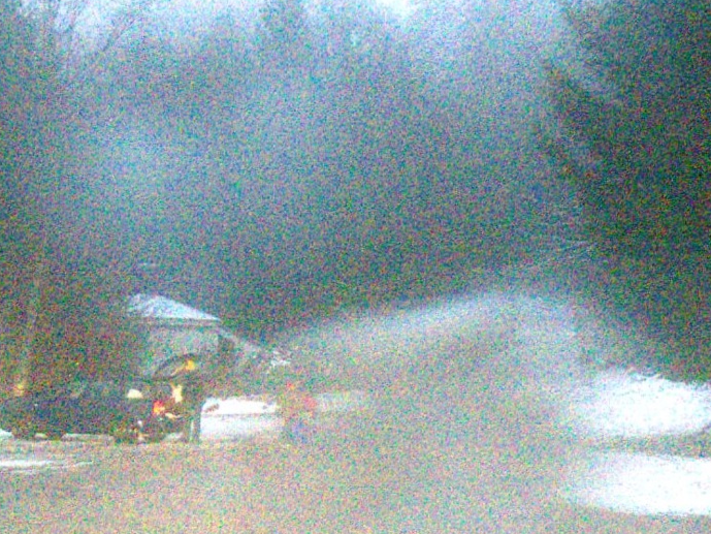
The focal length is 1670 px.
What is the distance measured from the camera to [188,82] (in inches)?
1602

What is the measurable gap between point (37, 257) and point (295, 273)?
86.7 feet

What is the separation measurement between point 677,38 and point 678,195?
338 centimetres

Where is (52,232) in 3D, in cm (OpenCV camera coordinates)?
(-654, -70, 3571)

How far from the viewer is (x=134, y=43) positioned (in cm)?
4163

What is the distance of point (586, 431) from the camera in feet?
141

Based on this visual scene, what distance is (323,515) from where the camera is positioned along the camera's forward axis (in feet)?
59.5

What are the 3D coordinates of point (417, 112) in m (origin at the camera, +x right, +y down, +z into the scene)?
(2.52, -6.01, 68.65)

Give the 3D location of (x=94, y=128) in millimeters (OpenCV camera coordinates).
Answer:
(-6612, -3328, 42076)

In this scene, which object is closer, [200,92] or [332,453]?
[332,453]

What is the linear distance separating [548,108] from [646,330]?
5446 mm

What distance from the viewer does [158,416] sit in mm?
36199

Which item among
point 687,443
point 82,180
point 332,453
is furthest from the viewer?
point 82,180

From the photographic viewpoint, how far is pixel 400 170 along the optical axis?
66.6 metres

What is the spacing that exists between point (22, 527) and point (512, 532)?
4.75 m

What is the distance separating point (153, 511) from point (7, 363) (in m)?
23.6

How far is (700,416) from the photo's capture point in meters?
47.5

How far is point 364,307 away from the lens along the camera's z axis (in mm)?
69294

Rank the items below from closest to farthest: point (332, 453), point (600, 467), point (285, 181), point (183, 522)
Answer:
point (183, 522) < point (600, 467) < point (332, 453) < point (285, 181)

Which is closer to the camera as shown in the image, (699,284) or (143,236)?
(699,284)

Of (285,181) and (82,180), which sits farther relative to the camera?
(285,181)

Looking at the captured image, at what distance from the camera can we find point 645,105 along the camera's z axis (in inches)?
1507

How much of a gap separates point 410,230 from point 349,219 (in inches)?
100
